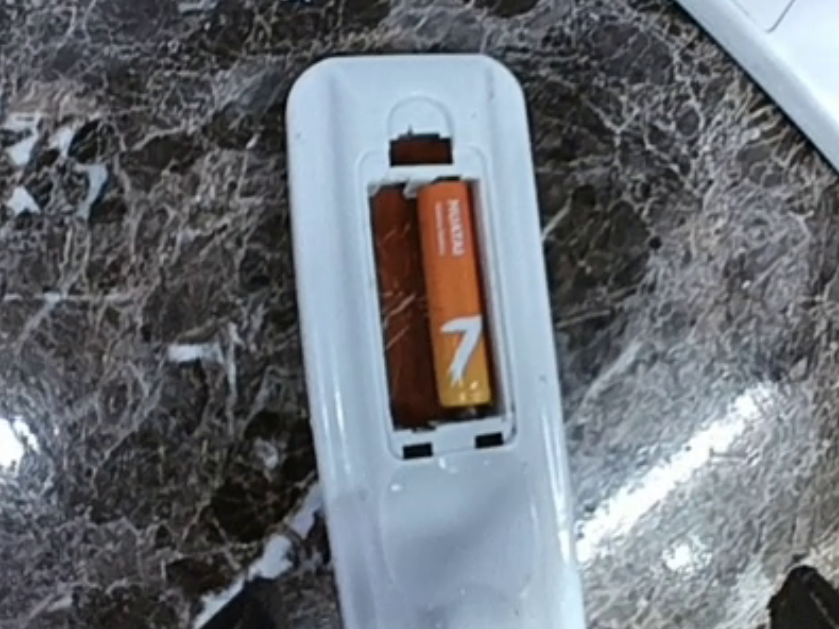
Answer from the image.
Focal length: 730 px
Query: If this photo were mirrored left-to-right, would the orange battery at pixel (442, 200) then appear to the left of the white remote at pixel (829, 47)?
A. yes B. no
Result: B
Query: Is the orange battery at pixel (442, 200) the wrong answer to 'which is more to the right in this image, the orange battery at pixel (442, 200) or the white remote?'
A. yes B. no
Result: A
